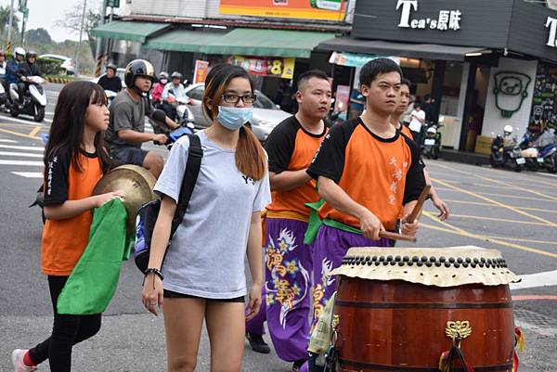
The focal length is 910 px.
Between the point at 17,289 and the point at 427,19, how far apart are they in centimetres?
2367

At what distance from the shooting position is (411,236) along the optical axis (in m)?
4.30

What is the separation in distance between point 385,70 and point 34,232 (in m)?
5.53

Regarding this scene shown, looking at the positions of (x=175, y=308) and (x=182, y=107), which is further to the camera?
(x=182, y=107)

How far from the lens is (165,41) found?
37688 mm

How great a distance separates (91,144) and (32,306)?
7.95ft

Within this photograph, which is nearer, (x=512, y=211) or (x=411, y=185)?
(x=411, y=185)

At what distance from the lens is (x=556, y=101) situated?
29531 mm

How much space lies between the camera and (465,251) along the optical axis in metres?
3.58

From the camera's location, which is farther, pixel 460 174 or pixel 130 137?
pixel 460 174

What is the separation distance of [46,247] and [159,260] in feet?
2.86

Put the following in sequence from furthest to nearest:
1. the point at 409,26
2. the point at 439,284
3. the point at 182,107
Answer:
the point at 409,26, the point at 182,107, the point at 439,284

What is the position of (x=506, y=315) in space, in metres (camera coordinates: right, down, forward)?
(0.91, 0.52, 3.64)

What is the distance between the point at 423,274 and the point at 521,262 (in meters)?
7.22

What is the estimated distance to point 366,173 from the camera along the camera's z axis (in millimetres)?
4641

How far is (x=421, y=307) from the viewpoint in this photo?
346 centimetres

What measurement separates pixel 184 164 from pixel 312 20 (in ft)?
96.7

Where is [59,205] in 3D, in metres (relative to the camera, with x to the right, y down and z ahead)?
(-1.03, 0.09, 4.28)

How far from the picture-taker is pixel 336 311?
3791 millimetres

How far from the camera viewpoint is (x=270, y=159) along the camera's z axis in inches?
226

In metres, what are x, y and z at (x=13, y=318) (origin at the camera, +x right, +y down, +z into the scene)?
(-1.79, 0.90, 6.18)

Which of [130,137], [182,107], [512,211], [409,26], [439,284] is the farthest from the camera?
[409,26]

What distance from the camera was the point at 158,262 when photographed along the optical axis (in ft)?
12.4
